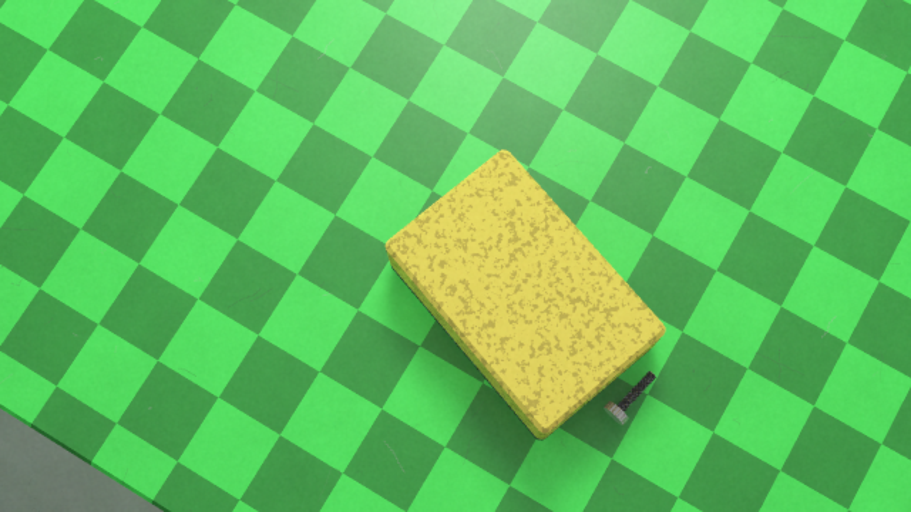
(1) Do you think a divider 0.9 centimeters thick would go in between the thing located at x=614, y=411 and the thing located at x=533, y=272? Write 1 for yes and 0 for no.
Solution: 0
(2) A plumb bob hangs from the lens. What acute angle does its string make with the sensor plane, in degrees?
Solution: 76 deg
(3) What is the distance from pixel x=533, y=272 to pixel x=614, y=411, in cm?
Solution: 7.5 centimeters
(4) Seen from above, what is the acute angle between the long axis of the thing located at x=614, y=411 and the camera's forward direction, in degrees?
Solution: 48 deg
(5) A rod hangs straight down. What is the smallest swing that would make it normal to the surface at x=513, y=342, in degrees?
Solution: 0 deg
